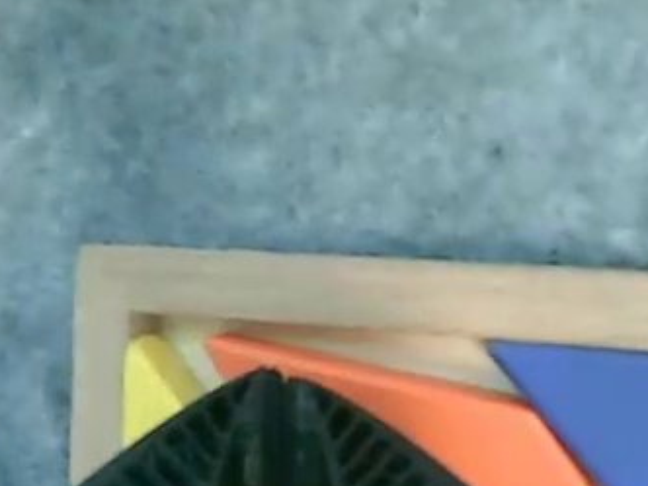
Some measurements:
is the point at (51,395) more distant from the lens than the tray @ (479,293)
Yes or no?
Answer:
yes
